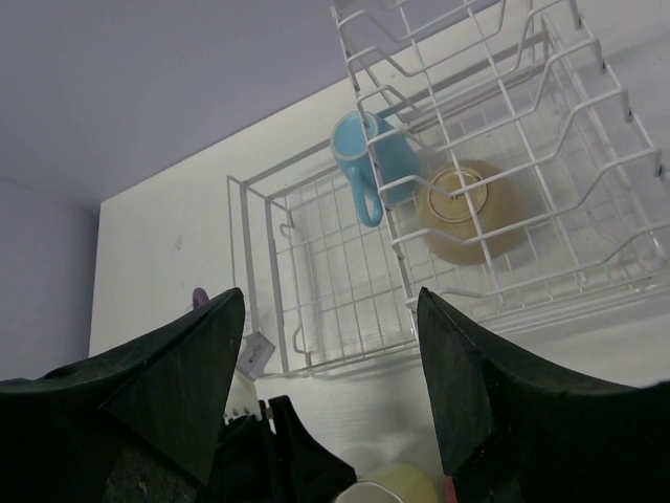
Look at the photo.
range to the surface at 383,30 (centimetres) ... 56.7
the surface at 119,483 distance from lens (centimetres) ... 7.3
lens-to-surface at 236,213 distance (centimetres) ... 70.2
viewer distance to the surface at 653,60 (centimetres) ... 45.1
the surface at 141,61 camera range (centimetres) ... 58.3
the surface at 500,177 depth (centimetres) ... 39.7
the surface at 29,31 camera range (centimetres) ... 51.9
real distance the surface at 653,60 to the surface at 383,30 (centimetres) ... 32.5
